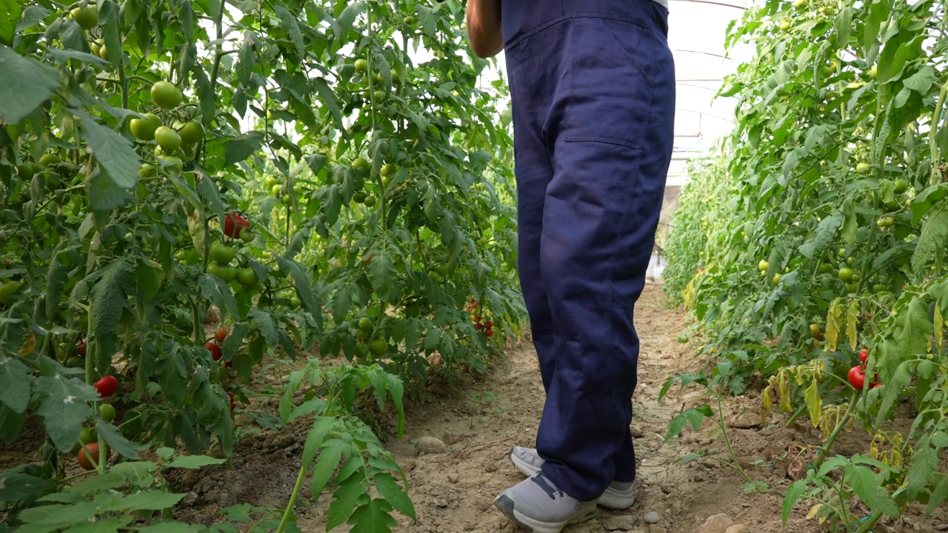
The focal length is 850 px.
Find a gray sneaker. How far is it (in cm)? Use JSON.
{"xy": [608, 497], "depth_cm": 152.2}
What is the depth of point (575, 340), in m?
1.37
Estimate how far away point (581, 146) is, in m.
1.37
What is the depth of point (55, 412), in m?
0.89
